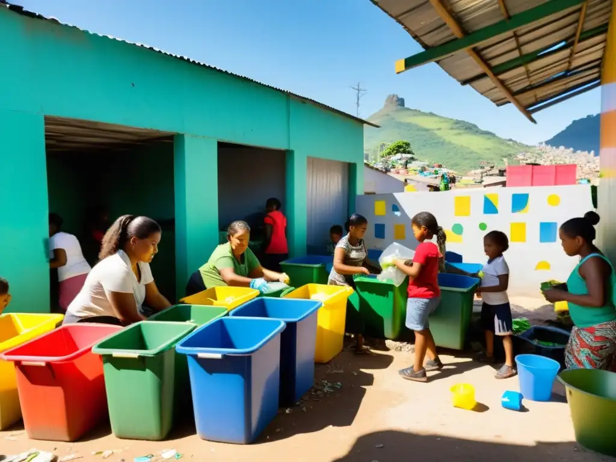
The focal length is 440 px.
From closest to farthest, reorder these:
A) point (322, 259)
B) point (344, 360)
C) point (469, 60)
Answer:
point (344, 360) < point (469, 60) < point (322, 259)

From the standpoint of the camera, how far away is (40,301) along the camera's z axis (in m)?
4.36

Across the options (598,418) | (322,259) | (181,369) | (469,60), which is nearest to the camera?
(598,418)

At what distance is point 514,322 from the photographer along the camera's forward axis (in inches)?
223

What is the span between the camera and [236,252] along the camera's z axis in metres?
5.12

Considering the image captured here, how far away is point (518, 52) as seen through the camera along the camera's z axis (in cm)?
650

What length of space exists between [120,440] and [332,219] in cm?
721

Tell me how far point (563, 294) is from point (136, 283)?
3586mm

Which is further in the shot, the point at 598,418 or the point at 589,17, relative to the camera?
the point at 589,17

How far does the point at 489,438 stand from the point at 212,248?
4.40 meters

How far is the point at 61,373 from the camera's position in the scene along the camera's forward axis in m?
3.09

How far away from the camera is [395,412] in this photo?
12.5 feet

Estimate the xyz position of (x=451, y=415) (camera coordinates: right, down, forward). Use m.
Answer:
(1.22, 1.58, 3.75)

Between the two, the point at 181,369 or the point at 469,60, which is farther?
the point at 469,60

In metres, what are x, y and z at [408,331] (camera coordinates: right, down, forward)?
(1.32, 1.32, 5.75)

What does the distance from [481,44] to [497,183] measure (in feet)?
63.1

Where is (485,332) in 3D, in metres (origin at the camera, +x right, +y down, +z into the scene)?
(2.09, 1.20, 5.18)

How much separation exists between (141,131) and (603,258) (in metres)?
5.17

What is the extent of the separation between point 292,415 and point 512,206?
5997mm

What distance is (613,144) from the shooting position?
15.5 ft

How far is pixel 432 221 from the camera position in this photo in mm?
4406

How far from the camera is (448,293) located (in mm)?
5195
